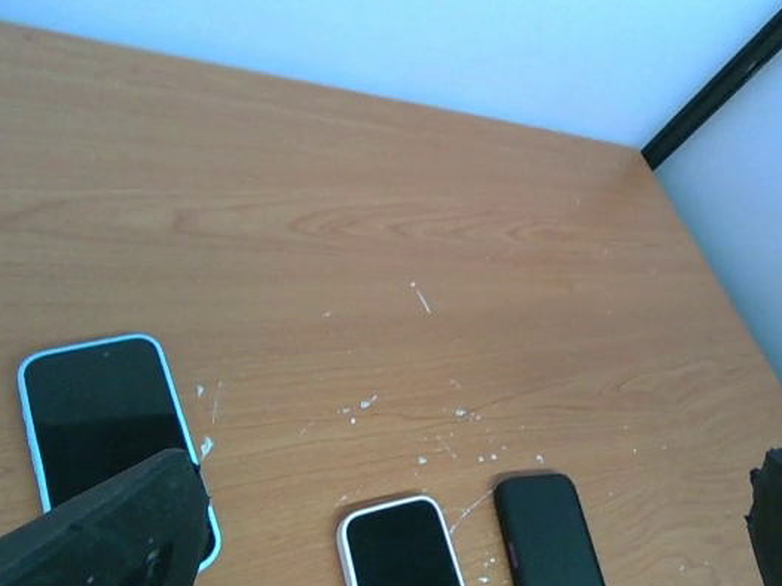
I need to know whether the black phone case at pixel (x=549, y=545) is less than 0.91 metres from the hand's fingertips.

yes

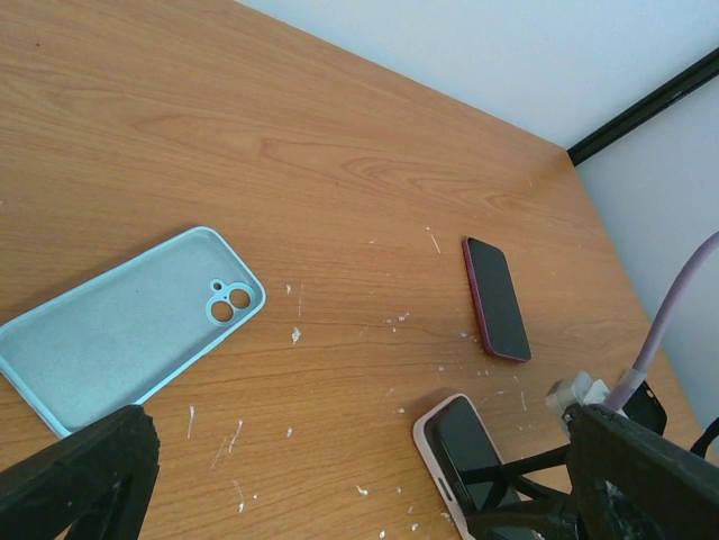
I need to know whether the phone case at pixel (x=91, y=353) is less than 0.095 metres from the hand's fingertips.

no

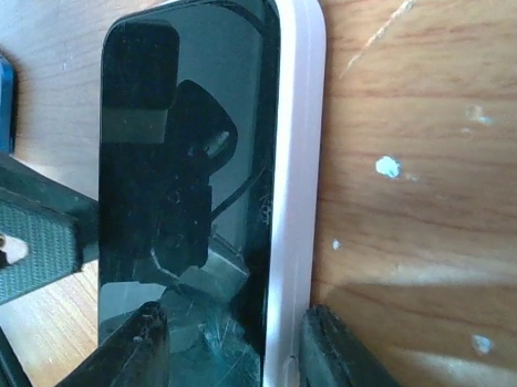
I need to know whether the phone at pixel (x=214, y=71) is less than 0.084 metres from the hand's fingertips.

yes

